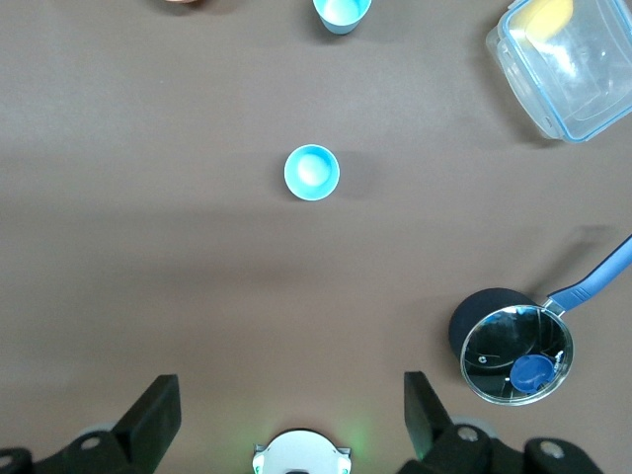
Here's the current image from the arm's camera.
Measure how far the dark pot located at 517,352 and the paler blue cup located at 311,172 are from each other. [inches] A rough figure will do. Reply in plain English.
From the dark pot located at 517,352 to the paler blue cup located at 311,172 it is 17in.
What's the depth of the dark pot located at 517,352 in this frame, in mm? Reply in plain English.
The camera is separated from the dark pot located at 517,352 by 596mm.
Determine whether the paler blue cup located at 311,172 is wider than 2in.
Yes
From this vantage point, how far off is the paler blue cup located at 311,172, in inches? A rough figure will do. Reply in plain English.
The camera is separated from the paler blue cup located at 311,172 by 23in.
